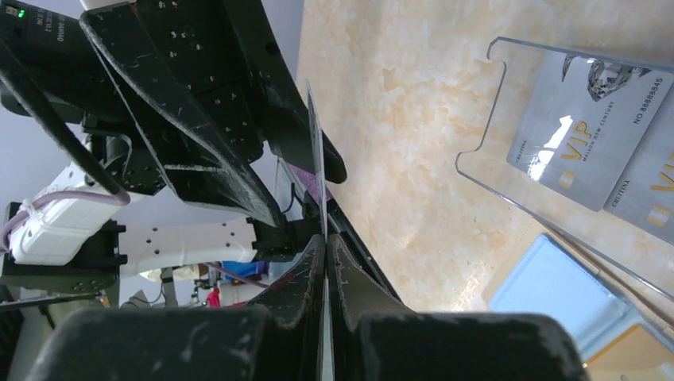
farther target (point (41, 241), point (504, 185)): point (41, 241)
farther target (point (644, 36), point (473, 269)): point (473, 269)
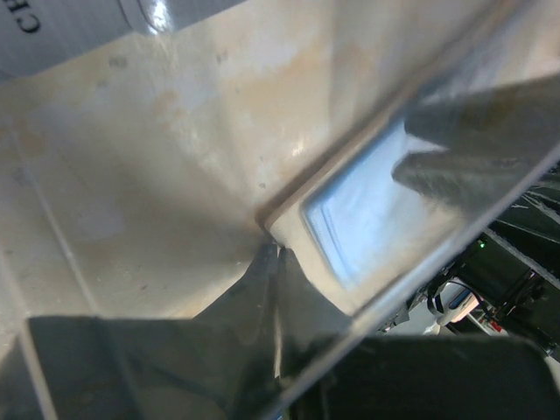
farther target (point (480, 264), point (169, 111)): point (480, 264)
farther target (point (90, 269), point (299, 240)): point (299, 240)
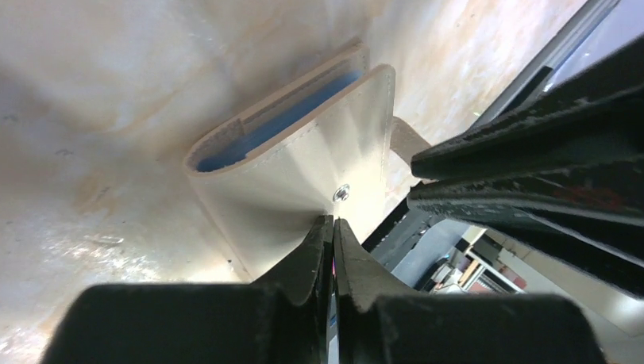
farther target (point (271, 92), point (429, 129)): point (429, 129)
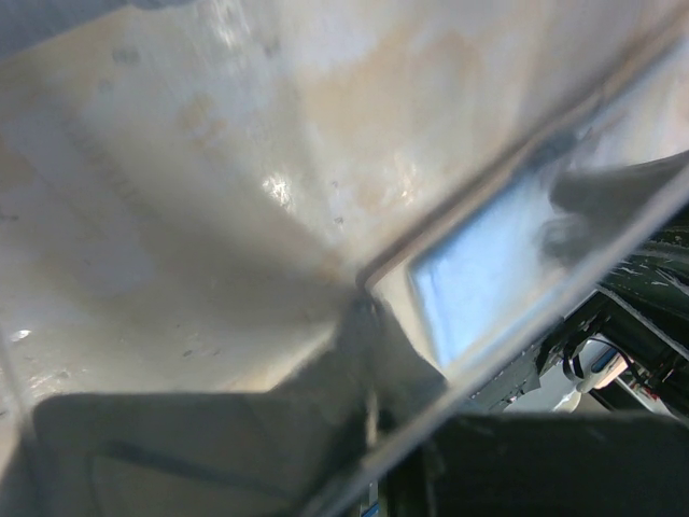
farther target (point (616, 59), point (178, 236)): point (616, 59)
